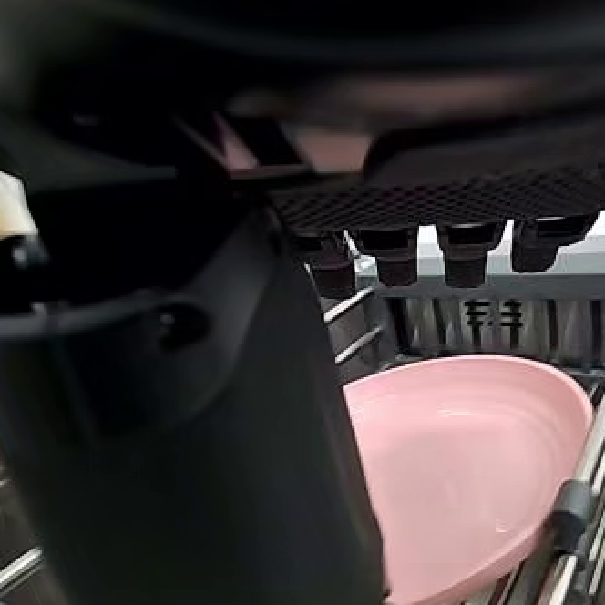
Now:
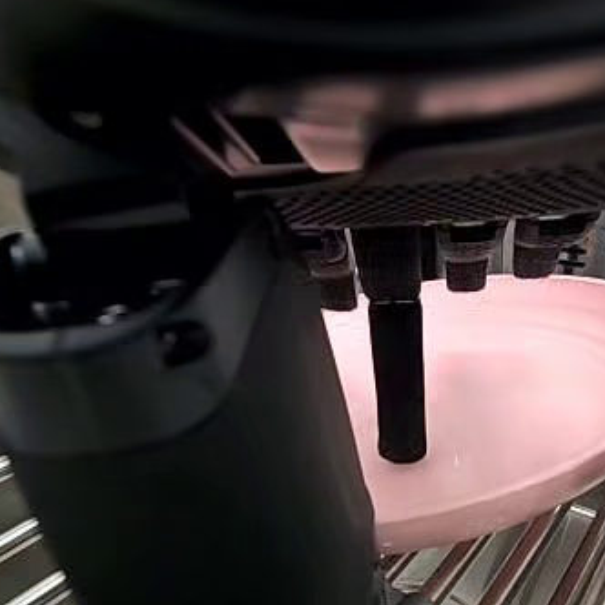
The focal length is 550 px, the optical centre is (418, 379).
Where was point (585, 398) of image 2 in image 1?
[528, 450]
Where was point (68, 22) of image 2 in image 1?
on the gripper
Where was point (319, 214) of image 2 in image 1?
on the gripper
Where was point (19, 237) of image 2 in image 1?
on the gripper
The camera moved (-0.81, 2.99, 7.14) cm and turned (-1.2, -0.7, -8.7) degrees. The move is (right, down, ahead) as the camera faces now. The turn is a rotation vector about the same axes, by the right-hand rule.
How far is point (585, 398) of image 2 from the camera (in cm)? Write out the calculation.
Match in image 1: (528, 450)
Lens distortion: small
Corrected for the turn = (528, 450) rotated by (1.2, 0.7, 8.7) degrees = (524, 455)
Shift in x = 524 - 585 = -61 px
Pixels from centre = 524 - 418 = 106 px
Depth = (focal length · move right - pixels from centre · move ahead) / shift = (550 · (-0.81) - 106 · 7.14) / (-61) = (-445.5 - 756.84) / (-61) = -1202.34 / (-61) = 19.7 cm
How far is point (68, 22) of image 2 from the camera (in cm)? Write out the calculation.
Match in image 1: it moves with the camera, so can't triangulate
Estimated depth ≈ 4.1 cm
